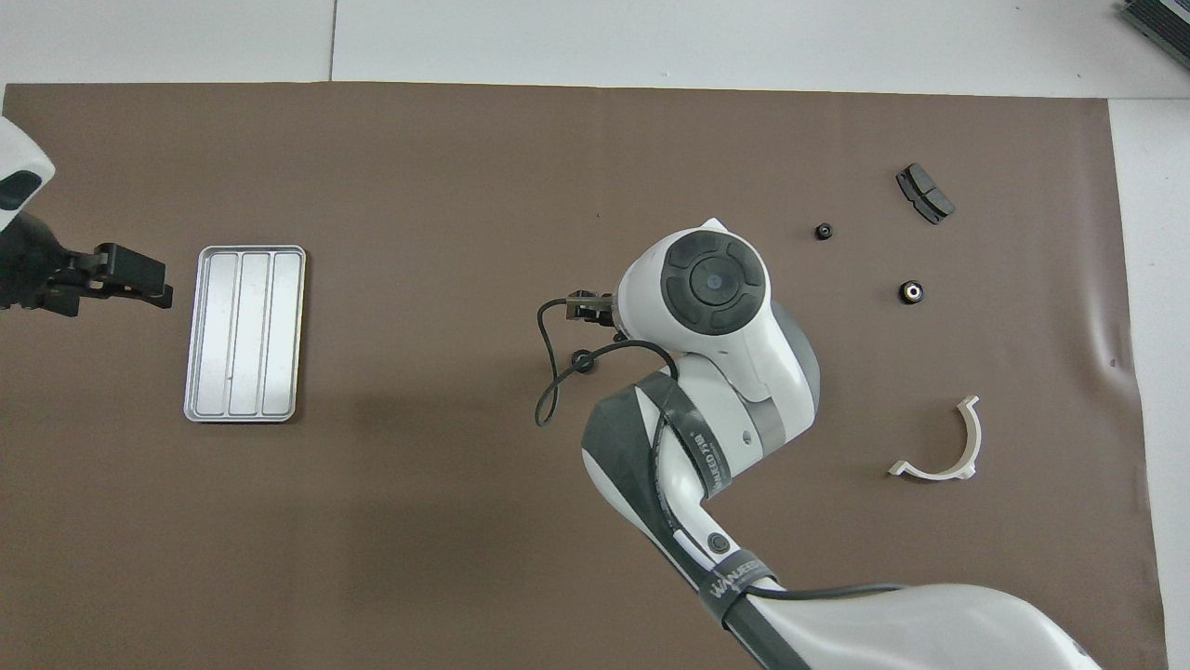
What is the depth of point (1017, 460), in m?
0.857
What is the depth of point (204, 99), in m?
0.929
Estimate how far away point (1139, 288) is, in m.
0.894
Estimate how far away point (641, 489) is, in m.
0.430
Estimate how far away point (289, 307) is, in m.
0.872
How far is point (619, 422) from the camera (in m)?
0.450
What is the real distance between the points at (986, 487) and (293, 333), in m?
0.959
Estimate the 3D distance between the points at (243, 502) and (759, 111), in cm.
89.3
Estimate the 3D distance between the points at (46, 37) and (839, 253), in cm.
120.3
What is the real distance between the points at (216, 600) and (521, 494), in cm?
41.0
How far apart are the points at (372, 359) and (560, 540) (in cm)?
35.3
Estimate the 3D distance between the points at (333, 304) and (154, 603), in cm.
44.1
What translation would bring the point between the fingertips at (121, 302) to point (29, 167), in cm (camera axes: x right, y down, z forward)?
6.8, -8.3, -17.6
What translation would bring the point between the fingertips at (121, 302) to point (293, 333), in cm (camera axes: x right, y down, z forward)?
4.3, 2.9, 25.6
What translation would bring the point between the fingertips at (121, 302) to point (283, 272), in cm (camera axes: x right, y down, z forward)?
1.9, -5.7, 27.7
